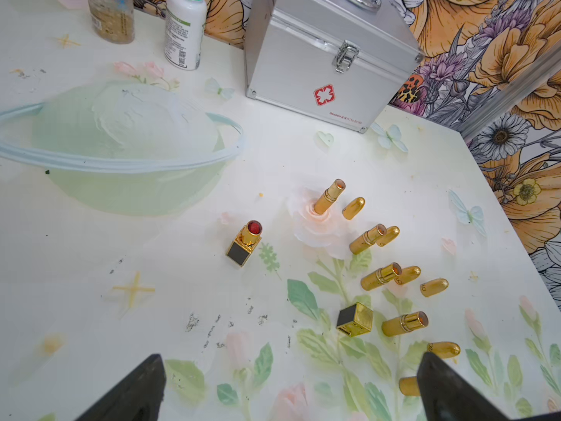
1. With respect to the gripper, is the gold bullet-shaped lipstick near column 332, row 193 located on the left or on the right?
Hmm, right.
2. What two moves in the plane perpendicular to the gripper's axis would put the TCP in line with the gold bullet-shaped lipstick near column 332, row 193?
It's 5.1 centimeters to the right and 3.8 centimeters down.
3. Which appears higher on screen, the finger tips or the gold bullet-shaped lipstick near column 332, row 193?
The gold bullet-shaped lipstick near column 332, row 193 is higher in the image.
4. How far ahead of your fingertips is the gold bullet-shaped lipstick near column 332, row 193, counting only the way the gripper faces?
27.1 centimeters.
